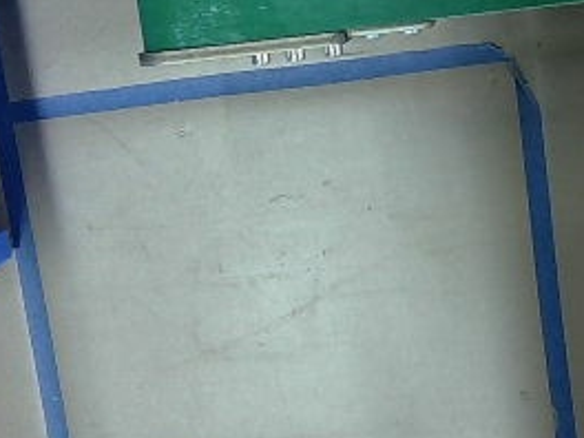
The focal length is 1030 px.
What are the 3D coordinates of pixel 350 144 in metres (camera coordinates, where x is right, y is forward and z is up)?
(0.027, 0.469, 0.034)

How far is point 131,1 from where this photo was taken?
0.47m

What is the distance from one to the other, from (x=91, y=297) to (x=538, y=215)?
0.21 meters

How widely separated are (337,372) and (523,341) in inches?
3.49

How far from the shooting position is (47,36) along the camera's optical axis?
18.79 inches

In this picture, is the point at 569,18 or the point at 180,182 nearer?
the point at 569,18

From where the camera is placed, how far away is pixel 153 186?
0.49 meters

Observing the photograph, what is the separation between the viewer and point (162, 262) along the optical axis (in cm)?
49.5

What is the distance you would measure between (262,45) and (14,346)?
210mm

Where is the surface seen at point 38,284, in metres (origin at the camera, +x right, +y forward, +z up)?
(-0.117, 0.506, -0.029)

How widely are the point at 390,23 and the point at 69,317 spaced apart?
222 millimetres

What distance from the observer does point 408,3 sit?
381mm

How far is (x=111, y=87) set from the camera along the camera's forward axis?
18.85 inches

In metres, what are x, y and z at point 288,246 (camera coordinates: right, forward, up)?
(-0.001, 0.485, -0.013)

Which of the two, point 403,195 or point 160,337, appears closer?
point 403,195

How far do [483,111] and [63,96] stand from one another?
19.1 cm

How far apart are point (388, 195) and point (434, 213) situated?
0.02 m

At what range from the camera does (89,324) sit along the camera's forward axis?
50.8cm

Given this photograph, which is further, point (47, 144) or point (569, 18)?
point (47, 144)

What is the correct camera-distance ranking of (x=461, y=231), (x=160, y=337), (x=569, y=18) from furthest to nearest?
1. (x=160, y=337)
2. (x=461, y=231)
3. (x=569, y=18)

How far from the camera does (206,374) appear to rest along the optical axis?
1.658 ft

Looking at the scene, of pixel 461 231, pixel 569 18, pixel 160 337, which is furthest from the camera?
pixel 160 337

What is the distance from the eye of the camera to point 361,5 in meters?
0.38
